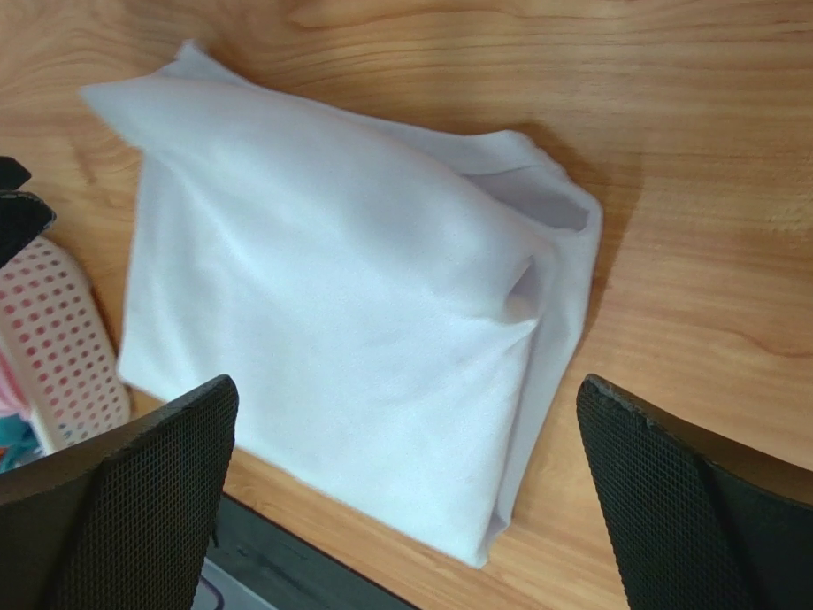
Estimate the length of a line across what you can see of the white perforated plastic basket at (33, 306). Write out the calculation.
Actual size ≈ 7.8 cm
Opposite edges: (10, 366), (101, 320)
Size in the image = √((101 - 10)² + (366 - 320)²) = 102 px
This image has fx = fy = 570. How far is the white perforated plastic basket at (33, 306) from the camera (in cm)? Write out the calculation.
Distance from the camera = focal length · actual size / size in the image = 570 · 7.8 / 102 = 43.6 cm
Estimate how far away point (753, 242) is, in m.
0.17
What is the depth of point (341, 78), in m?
0.24
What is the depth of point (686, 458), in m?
0.09
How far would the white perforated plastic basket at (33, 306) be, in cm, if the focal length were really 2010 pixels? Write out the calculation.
Distance from the camera = focal length · actual size / size in the image = 2010 · 7.8 / 102 = 153.7 cm
